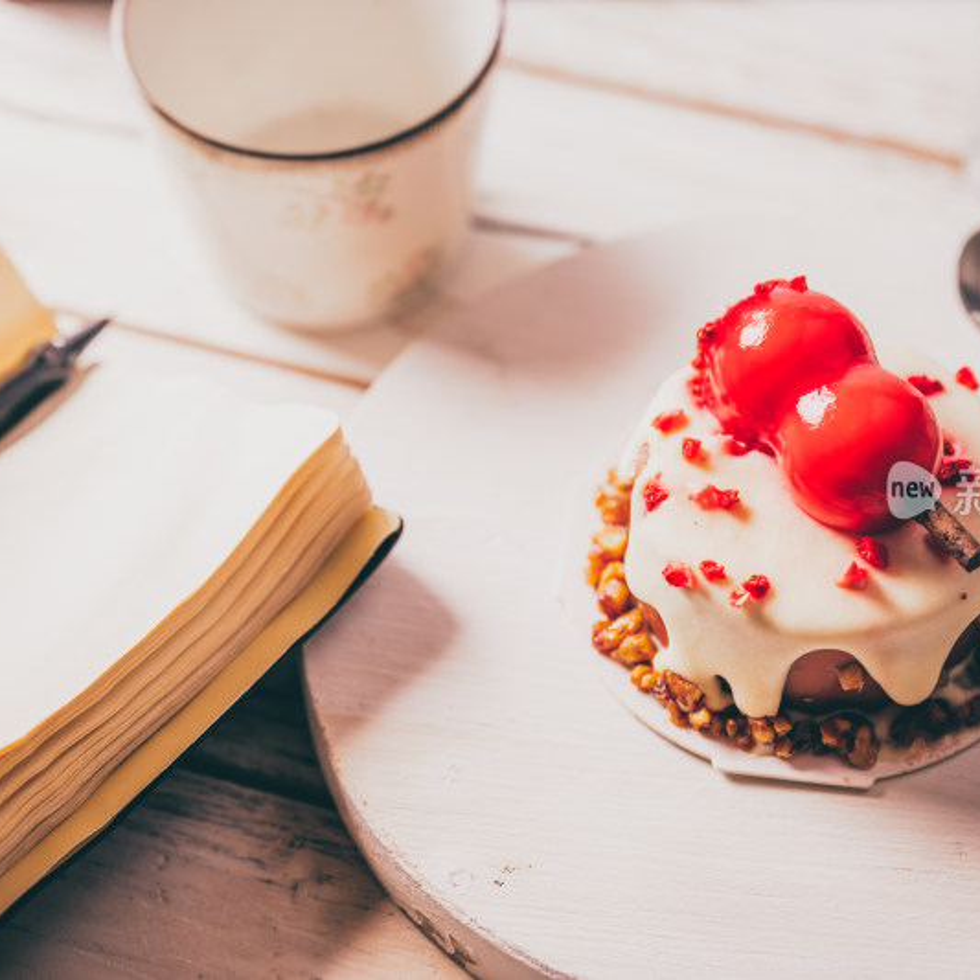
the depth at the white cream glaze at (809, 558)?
30.9 centimeters

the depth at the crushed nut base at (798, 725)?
32.3 centimeters

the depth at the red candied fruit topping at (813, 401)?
30.3 centimeters

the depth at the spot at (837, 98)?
44.2 centimeters

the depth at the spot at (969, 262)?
38.0 centimeters

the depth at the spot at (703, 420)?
32.8 centimeters

